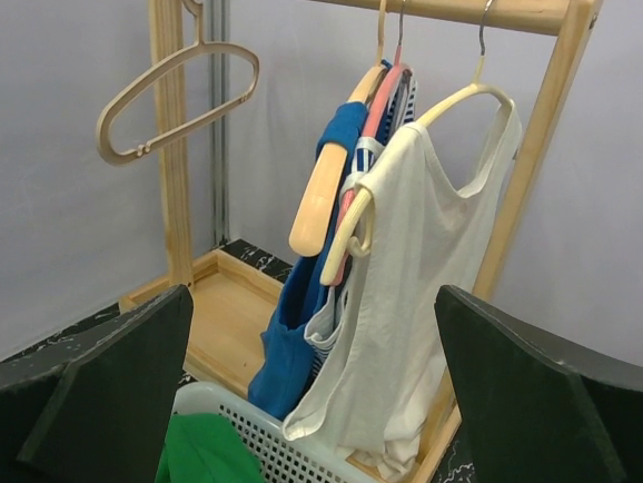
The white basket at [277, 445] is how far from the camera, in mm? 517mm
